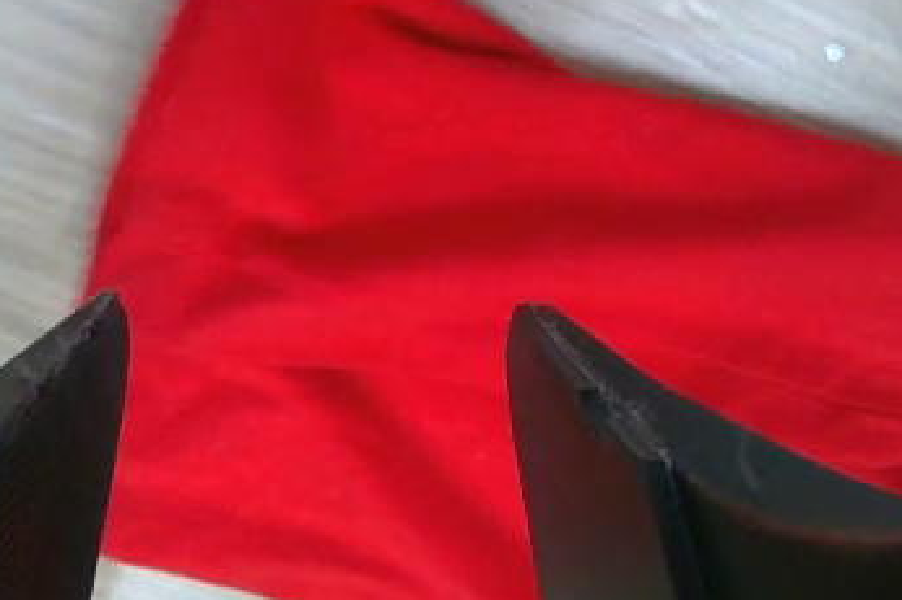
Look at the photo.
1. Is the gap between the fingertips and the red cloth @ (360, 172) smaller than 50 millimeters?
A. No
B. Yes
A. No
